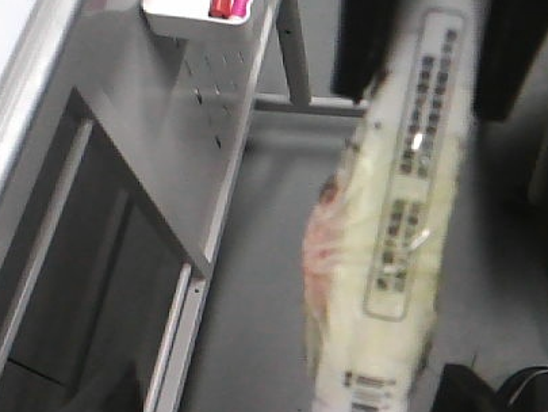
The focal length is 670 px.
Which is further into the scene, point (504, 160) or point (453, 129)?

point (504, 160)

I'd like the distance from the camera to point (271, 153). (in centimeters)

~125.5 cm

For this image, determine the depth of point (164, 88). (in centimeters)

~56.5 cm

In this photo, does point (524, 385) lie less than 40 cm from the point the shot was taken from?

no

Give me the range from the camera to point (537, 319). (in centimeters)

~104.8 cm

